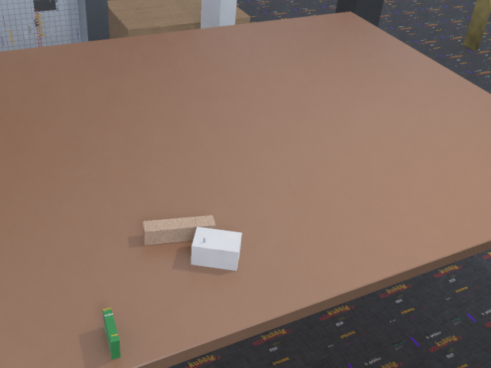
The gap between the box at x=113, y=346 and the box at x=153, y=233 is 18.9 centimeters.
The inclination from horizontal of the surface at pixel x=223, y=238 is 0°.
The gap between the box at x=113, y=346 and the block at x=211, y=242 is 18.3 centimeters.
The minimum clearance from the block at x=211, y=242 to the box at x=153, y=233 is 1.2 centimeters.
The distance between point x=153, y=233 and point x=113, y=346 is 25.7 centimeters.
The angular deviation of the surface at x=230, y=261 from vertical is 0°.
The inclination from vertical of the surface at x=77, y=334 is 90°.
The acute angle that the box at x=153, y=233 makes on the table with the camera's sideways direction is 14°.
